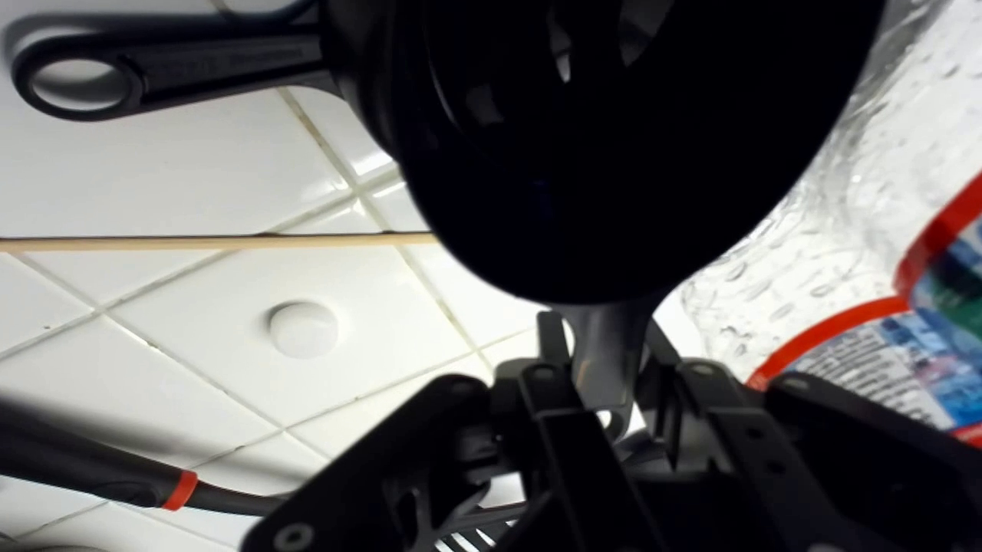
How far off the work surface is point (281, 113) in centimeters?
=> 0.0
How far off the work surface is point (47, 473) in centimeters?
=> 2.3
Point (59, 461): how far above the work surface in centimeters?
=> 2.1
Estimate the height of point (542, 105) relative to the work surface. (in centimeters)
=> 1.7
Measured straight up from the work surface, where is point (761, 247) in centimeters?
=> 6.5
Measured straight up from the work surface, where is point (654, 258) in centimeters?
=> 8.3
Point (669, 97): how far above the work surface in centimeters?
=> 3.9
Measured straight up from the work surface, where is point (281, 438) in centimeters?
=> 0.0
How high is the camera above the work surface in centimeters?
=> 16.8
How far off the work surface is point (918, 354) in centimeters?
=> 11.2
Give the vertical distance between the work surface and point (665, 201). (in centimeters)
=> 6.6
